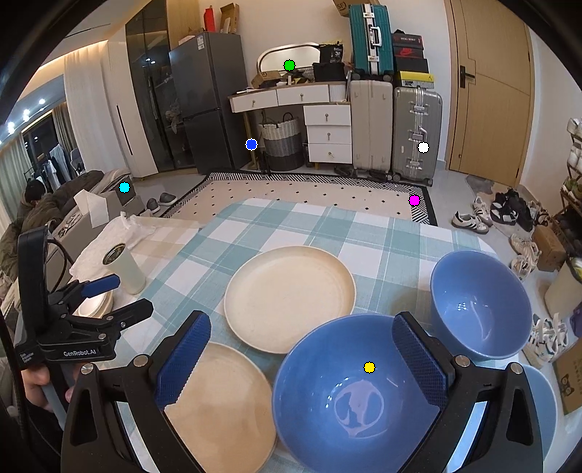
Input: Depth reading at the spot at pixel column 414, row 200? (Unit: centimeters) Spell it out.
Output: One hundred fifty-one centimetres
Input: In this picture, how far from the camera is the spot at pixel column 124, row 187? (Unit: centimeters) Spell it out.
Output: One hundred thirty-five centimetres
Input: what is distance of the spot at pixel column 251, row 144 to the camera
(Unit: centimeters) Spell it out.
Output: Two hundred fifteen centimetres
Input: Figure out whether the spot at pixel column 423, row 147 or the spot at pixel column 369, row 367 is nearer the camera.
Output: The spot at pixel column 369, row 367
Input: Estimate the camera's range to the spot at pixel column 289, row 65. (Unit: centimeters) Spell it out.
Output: One hundred sixty centimetres
